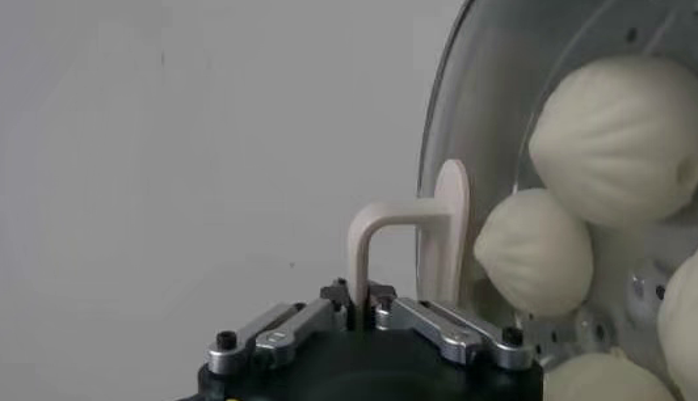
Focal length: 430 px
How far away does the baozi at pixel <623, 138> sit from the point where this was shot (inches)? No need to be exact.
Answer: 7
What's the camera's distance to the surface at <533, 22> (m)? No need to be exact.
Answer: 0.23
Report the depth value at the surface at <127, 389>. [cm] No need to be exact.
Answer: 51
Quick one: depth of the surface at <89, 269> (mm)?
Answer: 485
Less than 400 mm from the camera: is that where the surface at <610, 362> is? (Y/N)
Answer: Y
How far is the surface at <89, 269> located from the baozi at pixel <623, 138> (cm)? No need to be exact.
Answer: 52
